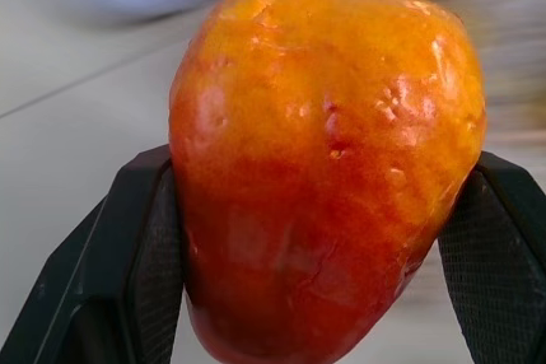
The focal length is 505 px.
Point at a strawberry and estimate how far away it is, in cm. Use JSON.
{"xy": [328, 183], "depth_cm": 7.0}
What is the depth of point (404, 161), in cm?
7.1
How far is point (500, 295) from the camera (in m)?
0.071
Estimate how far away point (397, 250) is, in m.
0.073
